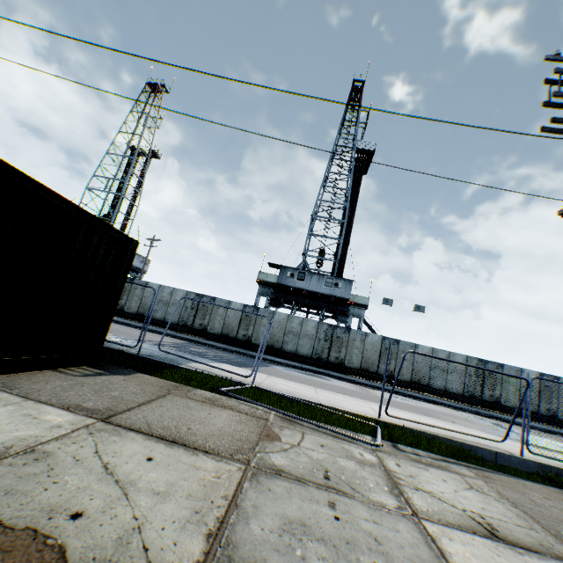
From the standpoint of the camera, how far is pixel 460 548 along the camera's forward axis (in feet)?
9.09

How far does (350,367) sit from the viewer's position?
21078 mm

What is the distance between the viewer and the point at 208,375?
8211 mm

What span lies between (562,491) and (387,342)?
52.7ft

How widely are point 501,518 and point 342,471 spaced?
6.77 feet

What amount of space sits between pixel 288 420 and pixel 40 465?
411 cm

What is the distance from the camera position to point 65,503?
6.98 ft

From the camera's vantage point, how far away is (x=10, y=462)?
244 centimetres

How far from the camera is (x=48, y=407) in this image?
12.0 ft

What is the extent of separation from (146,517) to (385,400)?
1353 centimetres

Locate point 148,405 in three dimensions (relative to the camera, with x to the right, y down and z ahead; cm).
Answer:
(-220, 204, 464)

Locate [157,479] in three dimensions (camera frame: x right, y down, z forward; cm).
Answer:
(-119, 190, 269)

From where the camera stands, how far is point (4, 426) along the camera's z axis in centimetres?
298

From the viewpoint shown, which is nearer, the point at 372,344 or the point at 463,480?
the point at 463,480

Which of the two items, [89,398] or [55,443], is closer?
[55,443]

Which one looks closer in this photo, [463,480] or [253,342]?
[463,480]

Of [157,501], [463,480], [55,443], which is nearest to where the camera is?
[157,501]

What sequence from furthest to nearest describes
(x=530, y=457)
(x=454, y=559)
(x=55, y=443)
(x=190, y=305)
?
1. (x=190, y=305)
2. (x=530, y=457)
3. (x=55, y=443)
4. (x=454, y=559)

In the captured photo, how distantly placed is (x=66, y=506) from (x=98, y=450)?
35.3 inches

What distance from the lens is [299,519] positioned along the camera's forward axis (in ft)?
8.59

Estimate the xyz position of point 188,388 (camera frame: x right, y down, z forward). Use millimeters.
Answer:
(-2077, 2392, 6301)

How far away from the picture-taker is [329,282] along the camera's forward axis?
86.1 feet

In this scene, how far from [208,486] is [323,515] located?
3.84ft
